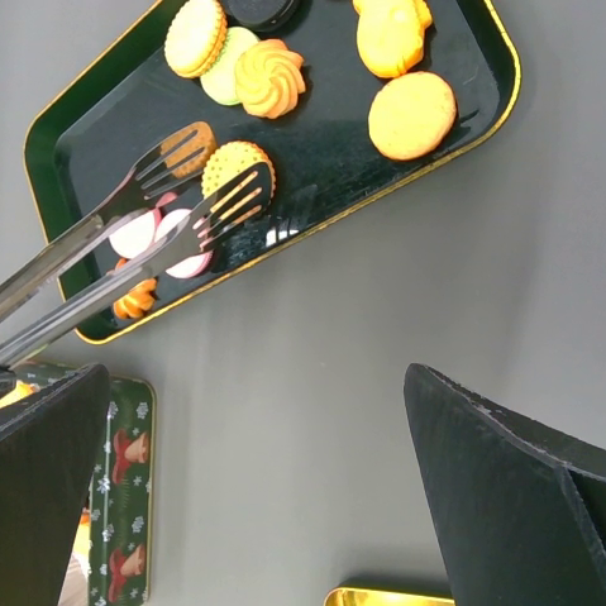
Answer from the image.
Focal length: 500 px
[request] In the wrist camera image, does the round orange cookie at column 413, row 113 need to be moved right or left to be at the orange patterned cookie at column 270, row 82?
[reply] Left.
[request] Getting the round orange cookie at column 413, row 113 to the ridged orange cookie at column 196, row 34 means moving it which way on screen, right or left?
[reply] Left.
